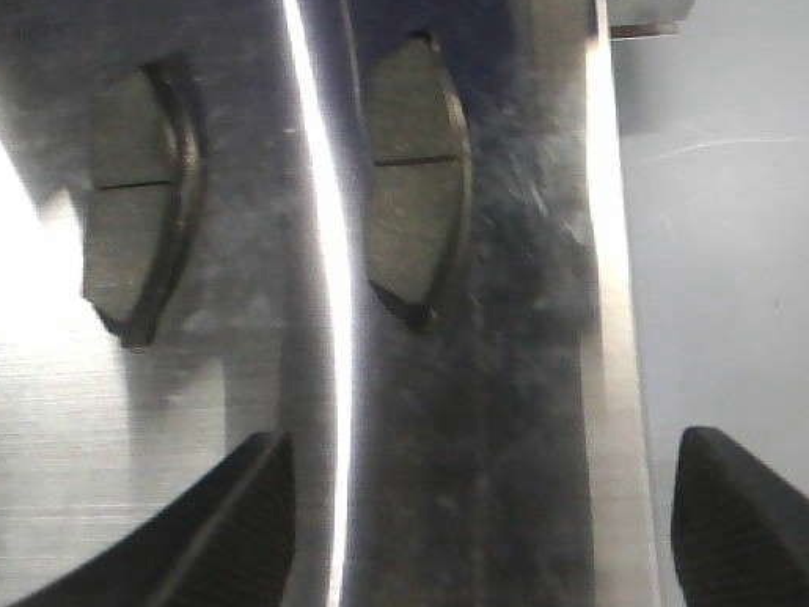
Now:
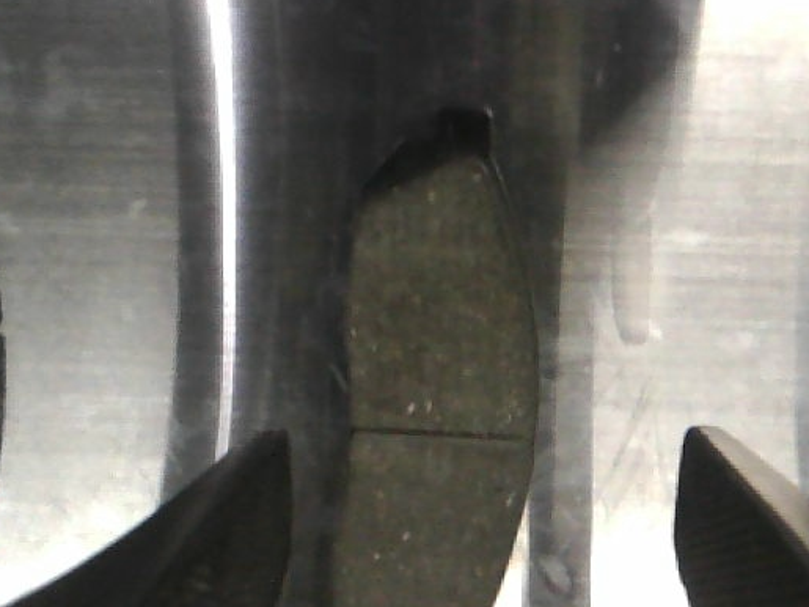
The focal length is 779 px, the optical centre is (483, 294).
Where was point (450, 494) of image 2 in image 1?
[418, 188]
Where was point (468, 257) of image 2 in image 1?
[422, 75]
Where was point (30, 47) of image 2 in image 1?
[235, 31]
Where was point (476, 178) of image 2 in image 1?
[425, 43]
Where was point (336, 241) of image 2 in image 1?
[365, 92]
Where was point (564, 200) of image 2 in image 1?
[470, 57]
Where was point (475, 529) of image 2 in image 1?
[431, 203]
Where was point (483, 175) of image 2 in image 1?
[428, 41]
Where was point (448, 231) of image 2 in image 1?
[413, 66]
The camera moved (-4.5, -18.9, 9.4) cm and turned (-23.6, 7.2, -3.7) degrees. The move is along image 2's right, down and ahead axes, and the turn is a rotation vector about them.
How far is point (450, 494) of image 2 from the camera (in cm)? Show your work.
Same point in image 1: (418, 188)
Lens distortion: small
Without the rotation = (418, 188) rotated by (23.6, -7.2, 3.7) degrees = (317, -196)
Disparity in y = -196 - 494 = -690 px
Pixels from centre = -196 - 294 = -490 px
Depth = (focal length * move down - pixels from centre * move ahead) / disparity = (779 * (-18.9) - (-490) * 9.4) / (-690) = (-14723.1 - (-4606)) / (-690) = -10117.1 / (-690) = 14.7 cm
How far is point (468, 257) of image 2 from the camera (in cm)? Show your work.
Same point in image 1: (422, 75)
Lens distortion: small
Without the rotation = (422, 75) rotated by (23.6, -7.2, 3.7) degrees = (323, -362)
Disparity in y = -362 - 257 = -619 px
Pixels from centre = -362 - 294 = -656 px
Depth = (focal length * move down - pixels from centre * move ahead) / disparity = (779 * (-18.9) - (-656) * 9.4) / (-619) = (-14723.1 - (-6166.4)) / (-619) = -8556.7 / (-619) = 13.8 cm
